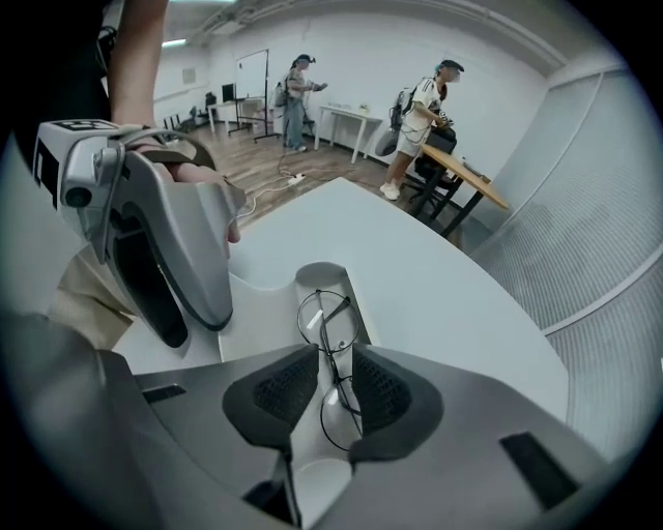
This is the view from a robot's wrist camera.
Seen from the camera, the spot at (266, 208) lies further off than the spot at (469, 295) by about 118 centimeters.
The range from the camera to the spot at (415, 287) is 19 centimeters.
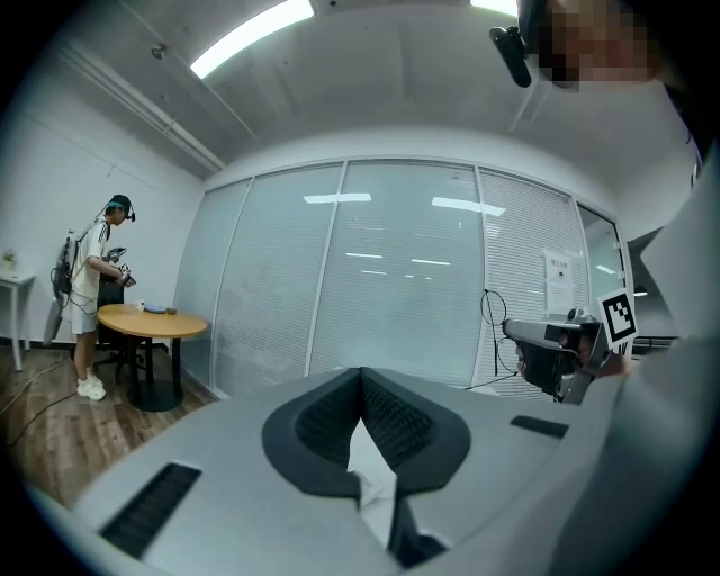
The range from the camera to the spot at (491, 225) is 104 centimeters.
